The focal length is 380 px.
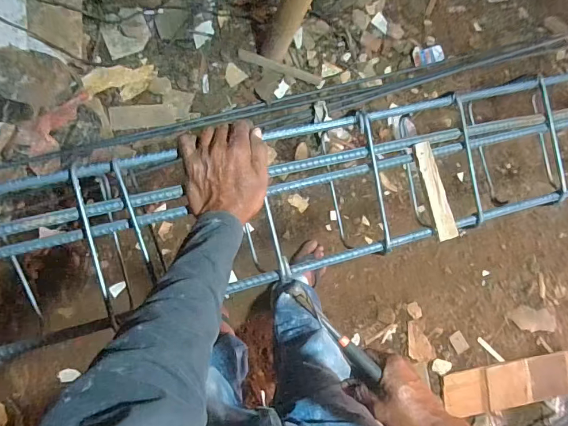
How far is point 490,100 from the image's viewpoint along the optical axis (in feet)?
4.50

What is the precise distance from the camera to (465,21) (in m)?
1.43

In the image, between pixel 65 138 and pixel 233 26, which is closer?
pixel 65 138

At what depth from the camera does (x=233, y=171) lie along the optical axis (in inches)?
17.90

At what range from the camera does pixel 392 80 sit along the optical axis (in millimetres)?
1376

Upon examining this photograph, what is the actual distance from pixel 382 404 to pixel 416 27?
4.429 ft

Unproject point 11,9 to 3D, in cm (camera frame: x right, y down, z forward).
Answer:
(-77.2, -57.6, 108.4)

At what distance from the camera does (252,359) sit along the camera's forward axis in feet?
4.00

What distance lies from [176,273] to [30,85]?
103.9 centimetres

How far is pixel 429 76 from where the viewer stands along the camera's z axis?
1.38 meters

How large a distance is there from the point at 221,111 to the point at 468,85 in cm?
89.2

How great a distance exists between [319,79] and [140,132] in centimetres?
62.1

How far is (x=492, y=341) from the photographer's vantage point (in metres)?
1.33

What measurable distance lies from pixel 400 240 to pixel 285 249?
2.348ft

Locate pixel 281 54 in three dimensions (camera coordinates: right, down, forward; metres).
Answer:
(-0.010, -0.537, 1.303)

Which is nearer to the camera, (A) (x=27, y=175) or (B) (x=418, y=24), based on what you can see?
(A) (x=27, y=175)

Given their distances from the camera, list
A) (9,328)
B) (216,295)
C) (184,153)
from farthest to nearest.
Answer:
1. (9,328)
2. (184,153)
3. (216,295)

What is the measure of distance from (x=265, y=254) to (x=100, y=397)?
3.202 feet

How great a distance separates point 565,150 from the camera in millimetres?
1383

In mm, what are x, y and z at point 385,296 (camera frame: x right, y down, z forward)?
(343, 280, 1295)

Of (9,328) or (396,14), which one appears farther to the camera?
(396,14)

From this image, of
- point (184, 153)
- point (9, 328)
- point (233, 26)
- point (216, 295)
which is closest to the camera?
point (216, 295)

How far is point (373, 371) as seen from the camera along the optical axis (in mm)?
489
